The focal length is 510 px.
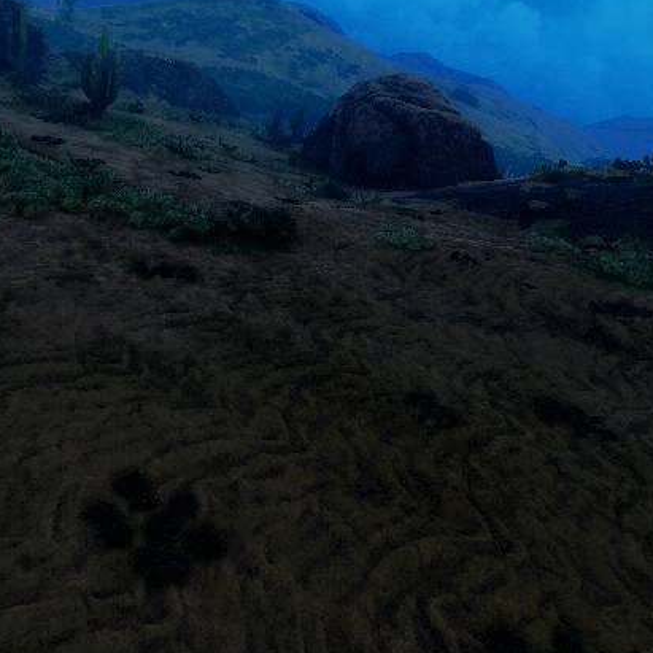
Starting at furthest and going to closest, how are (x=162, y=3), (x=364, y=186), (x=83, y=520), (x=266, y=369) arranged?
(x=162, y=3) > (x=364, y=186) > (x=266, y=369) > (x=83, y=520)

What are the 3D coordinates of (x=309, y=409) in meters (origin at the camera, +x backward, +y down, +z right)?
(-3.92, 0.63, -0.13)

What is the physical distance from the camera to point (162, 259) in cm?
635

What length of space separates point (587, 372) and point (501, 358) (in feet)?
3.29

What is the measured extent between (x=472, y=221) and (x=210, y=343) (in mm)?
9096

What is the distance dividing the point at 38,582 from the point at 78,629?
0.31 m

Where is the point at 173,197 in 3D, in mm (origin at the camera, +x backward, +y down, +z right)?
(-9771, -2482, -2908)

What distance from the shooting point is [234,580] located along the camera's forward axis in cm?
242

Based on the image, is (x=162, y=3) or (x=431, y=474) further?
(x=162, y=3)

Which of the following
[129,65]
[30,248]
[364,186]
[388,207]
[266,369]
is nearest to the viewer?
[266,369]

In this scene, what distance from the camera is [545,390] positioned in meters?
5.06

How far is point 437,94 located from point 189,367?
2158 centimetres

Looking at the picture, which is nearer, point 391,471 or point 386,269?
point 391,471

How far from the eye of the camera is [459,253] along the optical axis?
802cm

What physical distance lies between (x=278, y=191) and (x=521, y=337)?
8883mm

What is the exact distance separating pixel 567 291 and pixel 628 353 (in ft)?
4.18

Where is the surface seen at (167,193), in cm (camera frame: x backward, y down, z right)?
(-999, -263, -310)

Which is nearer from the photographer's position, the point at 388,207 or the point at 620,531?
the point at 620,531

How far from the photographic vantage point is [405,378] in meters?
4.69

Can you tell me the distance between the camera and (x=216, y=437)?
339 cm

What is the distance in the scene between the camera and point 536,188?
12.7 m

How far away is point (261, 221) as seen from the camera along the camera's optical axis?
26.5 feet

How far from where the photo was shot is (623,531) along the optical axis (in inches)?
134
